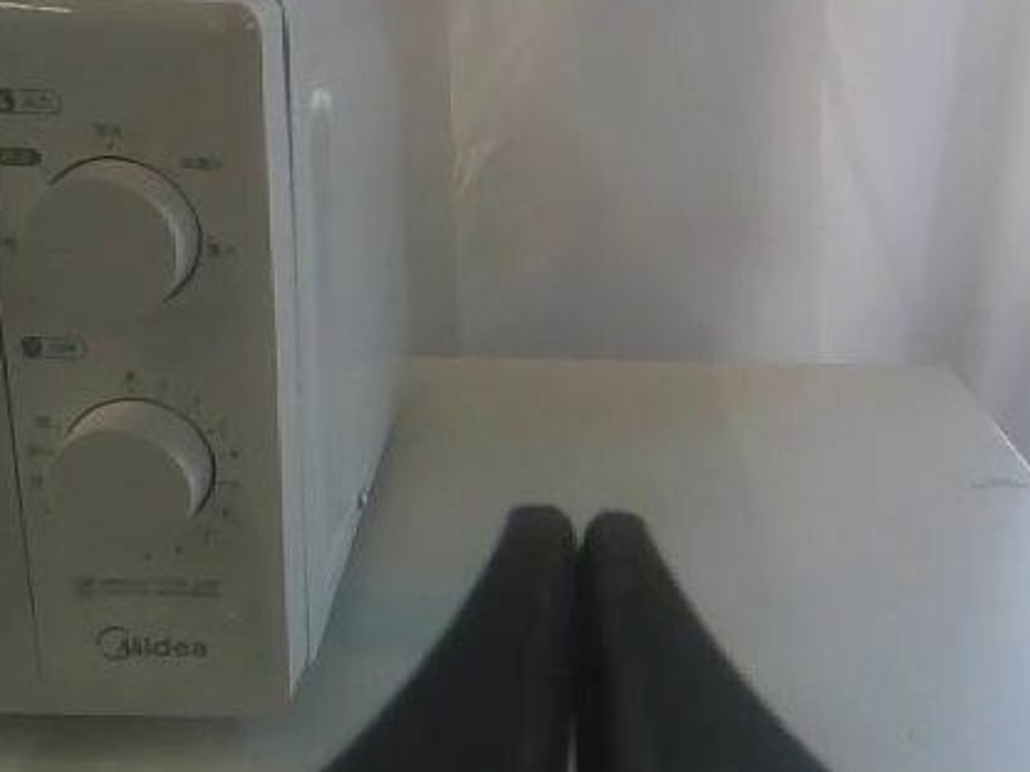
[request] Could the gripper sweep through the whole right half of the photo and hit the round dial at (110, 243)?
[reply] no
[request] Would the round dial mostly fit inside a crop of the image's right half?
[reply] no
